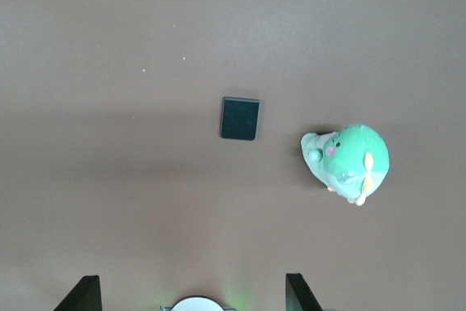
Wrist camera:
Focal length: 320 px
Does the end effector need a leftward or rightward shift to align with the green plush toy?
With the gripper as reference, the green plush toy sits to the right.
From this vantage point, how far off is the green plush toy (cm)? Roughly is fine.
From where the picture was taken, the green plush toy is about 50 centimeters away.
